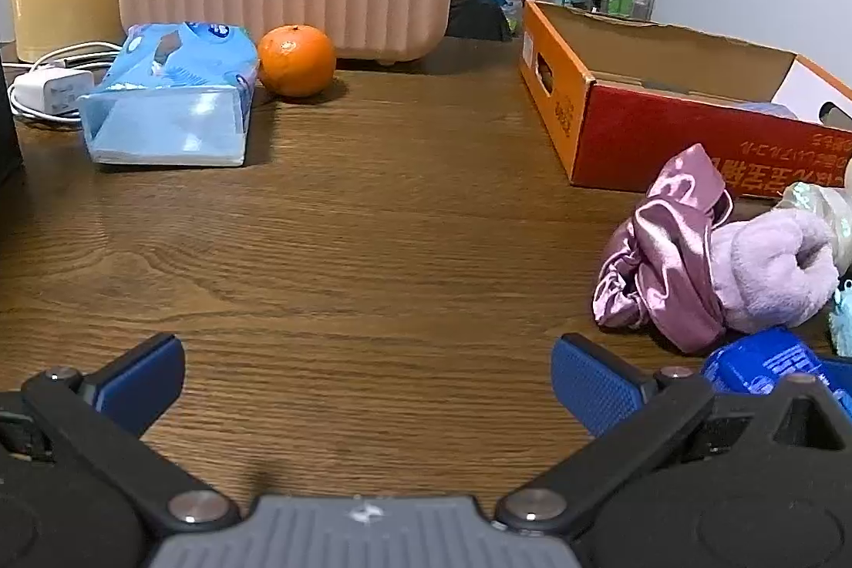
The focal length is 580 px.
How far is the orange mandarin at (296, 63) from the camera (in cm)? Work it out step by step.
Actual span ~ 5.7 cm
Edge pixels: (296, 25), (296, 99)
Span in the image = 99 - 25 = 74 px
Distance from the camera = focal length * actual span / span in the image = 580 * 5.7 / 74 = 44.7 cm
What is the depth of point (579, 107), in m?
0.328
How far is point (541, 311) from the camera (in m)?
0.253
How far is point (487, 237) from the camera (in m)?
0.300
